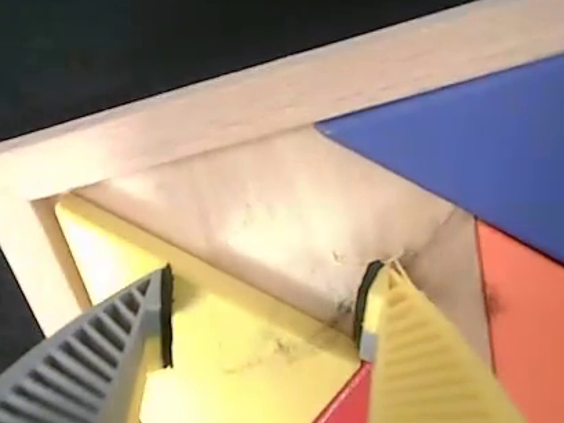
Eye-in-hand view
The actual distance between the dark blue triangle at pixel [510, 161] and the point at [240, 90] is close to 2.3 in.
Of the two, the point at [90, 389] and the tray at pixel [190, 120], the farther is the tray at pixel [190, 120].
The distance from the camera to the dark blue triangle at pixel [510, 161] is 5.3 in.
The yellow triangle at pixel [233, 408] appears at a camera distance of 6.0 in.
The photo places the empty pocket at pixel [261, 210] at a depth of 5.5 in.
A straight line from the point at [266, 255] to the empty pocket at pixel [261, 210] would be 0.4 in long.
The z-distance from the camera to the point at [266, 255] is 5.6 in.
